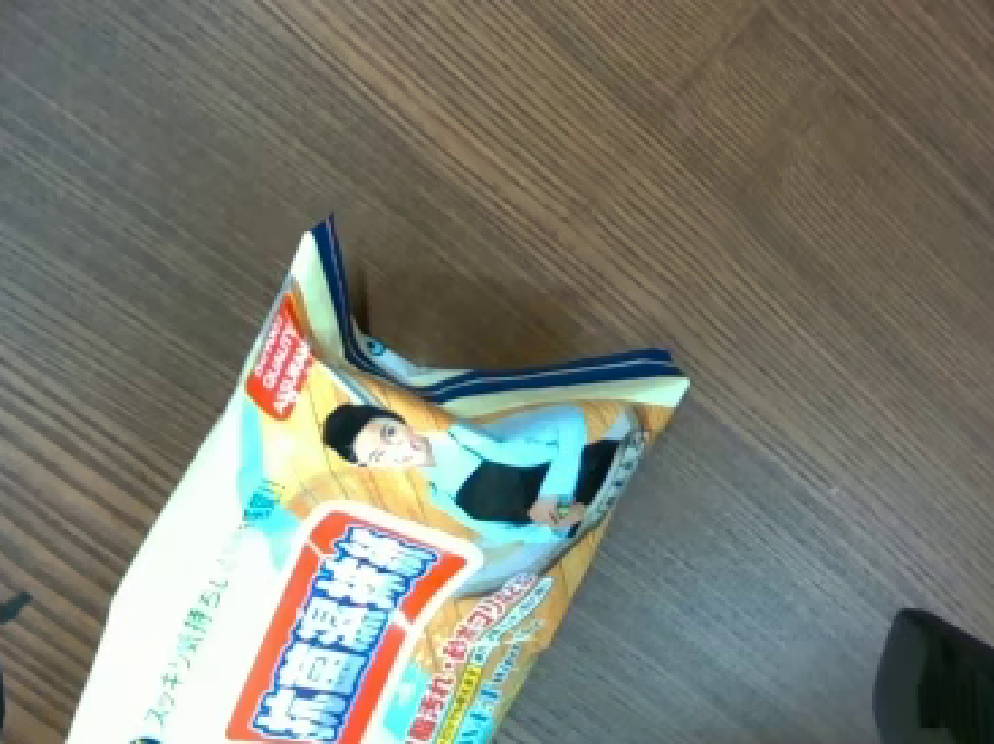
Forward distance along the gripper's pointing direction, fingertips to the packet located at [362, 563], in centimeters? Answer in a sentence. Moving straight along its axis, the tool tip reaches the level of the packet located at [362, 563] after 12.5 cm.
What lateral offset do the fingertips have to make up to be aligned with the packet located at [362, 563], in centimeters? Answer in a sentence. Centering the tool tip on the packet located at [362, 563] calls for a sideways translation of 2.0 cm to the left.
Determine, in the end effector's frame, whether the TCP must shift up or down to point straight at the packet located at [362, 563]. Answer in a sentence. For pointing at the packet located at [362, 563], the required vertical shift in the gripper frame is down.
